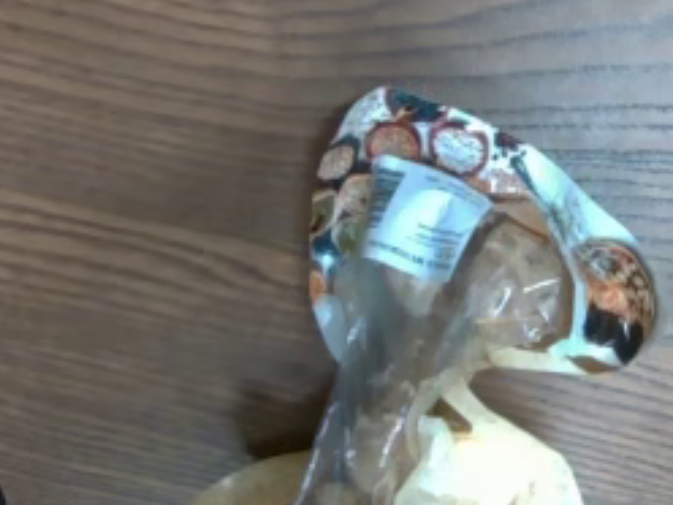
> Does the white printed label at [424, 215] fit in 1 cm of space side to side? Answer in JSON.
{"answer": false}
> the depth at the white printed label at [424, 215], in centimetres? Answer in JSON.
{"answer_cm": 29.0}
